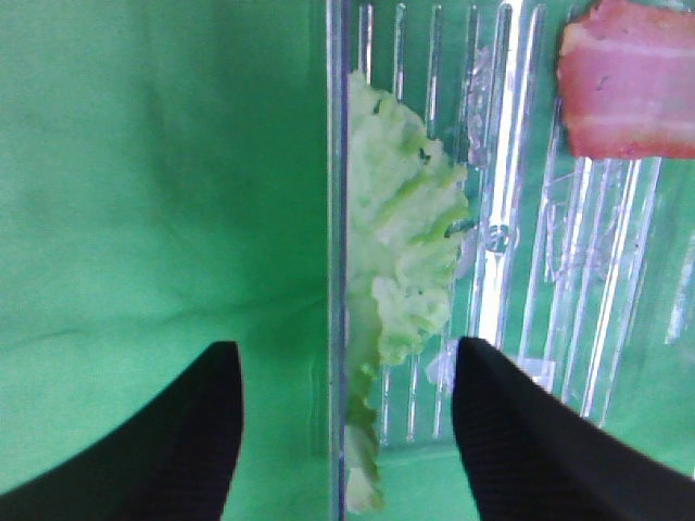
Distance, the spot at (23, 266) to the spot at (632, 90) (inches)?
~7.9in
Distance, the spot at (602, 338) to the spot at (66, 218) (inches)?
~7.9in
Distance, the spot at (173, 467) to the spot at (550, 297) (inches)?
~6.4in
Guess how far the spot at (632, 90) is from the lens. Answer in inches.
~6.9in
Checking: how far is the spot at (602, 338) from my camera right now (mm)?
~219mm
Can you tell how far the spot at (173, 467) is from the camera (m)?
~0.082m
